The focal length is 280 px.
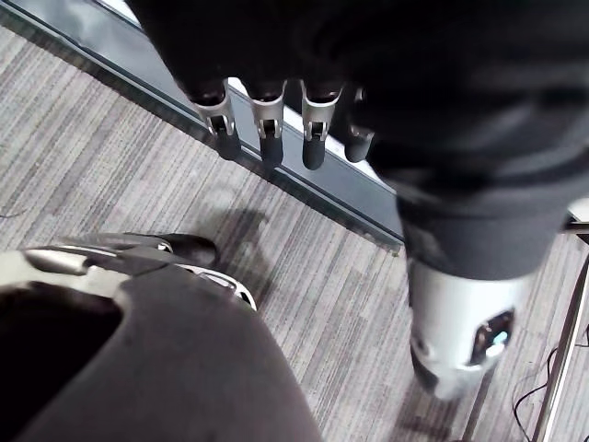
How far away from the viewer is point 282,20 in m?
0.061

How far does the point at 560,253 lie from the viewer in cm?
80.3

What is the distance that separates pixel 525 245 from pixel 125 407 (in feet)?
0.362

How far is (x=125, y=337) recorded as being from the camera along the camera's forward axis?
0.319 feet

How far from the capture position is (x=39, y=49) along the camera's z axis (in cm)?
49.5

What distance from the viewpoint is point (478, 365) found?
92mm

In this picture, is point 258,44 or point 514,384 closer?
point 258,44

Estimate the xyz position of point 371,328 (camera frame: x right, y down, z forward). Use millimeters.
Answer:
(158, 227, 639)

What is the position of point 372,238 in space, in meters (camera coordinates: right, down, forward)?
(0.162, 0.023, 0.645)

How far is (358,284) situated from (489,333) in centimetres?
56.4

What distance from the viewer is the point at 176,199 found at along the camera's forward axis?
0.547m

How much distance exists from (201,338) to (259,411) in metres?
0.035

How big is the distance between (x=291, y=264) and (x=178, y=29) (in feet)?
1.787

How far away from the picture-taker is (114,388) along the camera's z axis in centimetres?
7.9

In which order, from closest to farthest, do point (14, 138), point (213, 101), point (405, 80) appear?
point (405, 80), point (213, 101), point (14, 138)

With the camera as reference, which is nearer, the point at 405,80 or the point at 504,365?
the point at 405,80

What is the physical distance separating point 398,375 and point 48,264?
70.6cm

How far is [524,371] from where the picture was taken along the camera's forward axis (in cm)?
75.4

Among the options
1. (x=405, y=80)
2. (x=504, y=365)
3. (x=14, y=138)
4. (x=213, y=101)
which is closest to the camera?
(x=405, y=80)

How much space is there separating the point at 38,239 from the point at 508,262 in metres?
0.658

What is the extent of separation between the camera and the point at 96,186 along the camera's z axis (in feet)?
1.679

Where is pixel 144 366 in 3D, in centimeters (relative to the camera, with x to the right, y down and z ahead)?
(-5.0, 4.3, 8.9)

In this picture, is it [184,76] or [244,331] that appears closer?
[184,76]
